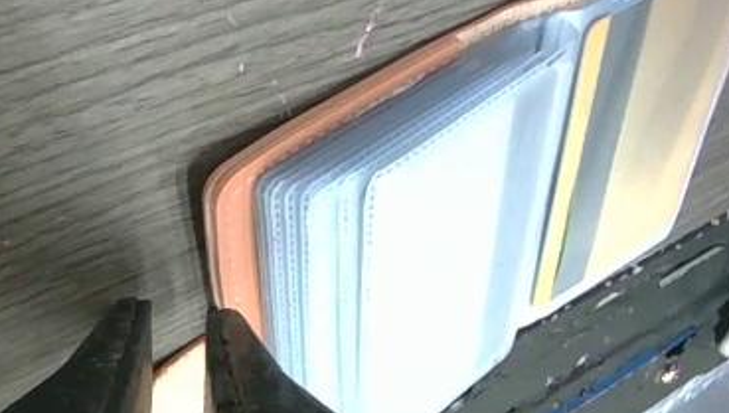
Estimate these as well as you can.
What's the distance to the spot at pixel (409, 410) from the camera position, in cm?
20.7 centimeters.
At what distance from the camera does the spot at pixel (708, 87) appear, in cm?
23.3 centimeters.
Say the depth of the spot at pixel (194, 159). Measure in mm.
137 millimeters.
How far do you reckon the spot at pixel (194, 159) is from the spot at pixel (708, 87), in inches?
5.8 inches.
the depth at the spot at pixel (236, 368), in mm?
107 millimeters.
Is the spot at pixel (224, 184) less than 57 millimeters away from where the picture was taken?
No.
